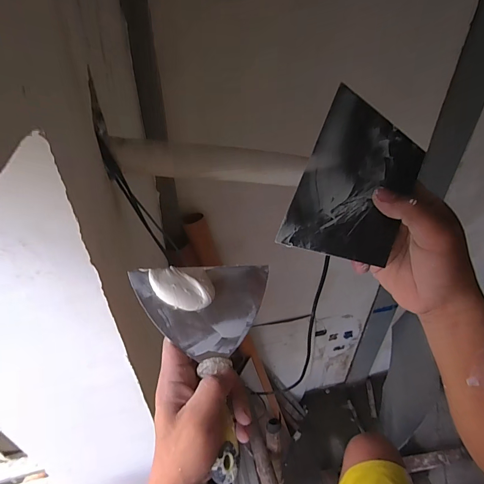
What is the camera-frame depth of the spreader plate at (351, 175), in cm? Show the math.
Edge pixels: (345, 84), (279, 244)
Real size across the line of sight ≈ 14.7 cm
Size in the image = √((345 - 279)² + (244 - 84)²) = 173 px
Focal length ≈ 330 px
Depth = focal length · real size / size in the image = 330 · 14.7 / 173 = 28.0 cm
